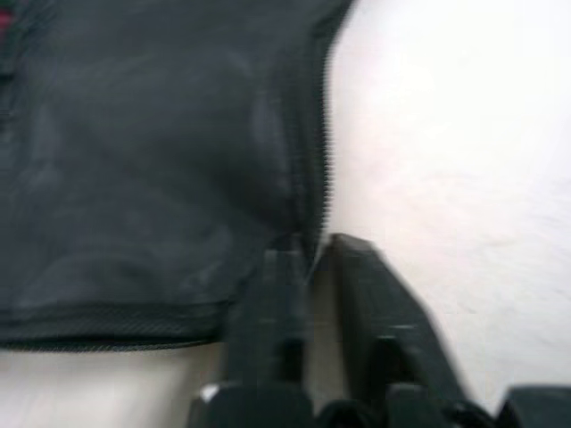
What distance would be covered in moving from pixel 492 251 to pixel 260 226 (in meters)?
0.072

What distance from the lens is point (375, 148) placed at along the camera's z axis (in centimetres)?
12.6

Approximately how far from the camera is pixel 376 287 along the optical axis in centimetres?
7.4

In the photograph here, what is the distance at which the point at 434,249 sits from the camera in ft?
0.362

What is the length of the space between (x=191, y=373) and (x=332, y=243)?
52mm

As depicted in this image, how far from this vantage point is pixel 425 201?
0.386 ft

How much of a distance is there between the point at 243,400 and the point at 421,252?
0.256 ft

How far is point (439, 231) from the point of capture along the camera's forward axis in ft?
0.370

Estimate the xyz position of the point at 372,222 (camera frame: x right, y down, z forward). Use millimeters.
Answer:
(28, 2, 115)

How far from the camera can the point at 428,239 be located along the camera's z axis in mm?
112

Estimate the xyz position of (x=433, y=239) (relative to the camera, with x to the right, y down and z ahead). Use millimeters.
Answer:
(47, 7, 112)

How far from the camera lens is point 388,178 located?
122 mm

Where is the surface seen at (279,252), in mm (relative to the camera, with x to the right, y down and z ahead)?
(-1, 9, 83)

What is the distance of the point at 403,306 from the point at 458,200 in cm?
6.2

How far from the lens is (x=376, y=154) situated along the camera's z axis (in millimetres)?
125

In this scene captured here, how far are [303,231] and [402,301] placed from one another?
1.53 inches

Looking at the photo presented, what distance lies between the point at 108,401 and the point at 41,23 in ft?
0.632

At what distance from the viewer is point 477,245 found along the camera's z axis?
10.9 centimetres
